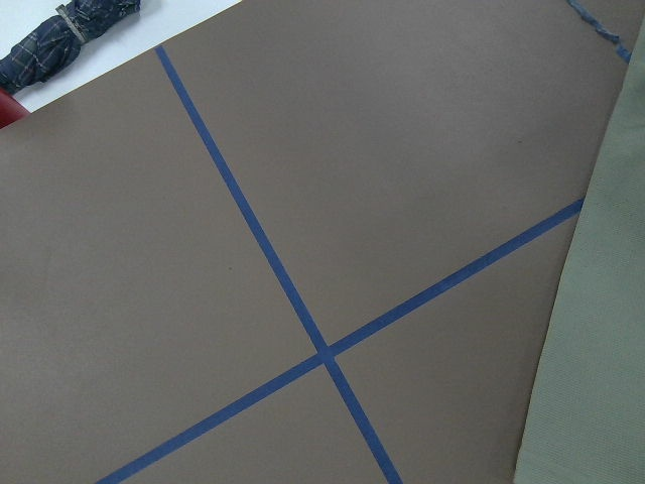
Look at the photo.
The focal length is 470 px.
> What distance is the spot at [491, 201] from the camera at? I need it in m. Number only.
0.426
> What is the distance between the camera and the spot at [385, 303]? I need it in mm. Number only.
407
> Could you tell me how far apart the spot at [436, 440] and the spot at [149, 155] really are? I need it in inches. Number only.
15.1
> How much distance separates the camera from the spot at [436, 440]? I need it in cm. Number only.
36.6
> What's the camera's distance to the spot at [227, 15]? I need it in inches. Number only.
21.1
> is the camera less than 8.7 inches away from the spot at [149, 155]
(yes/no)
No
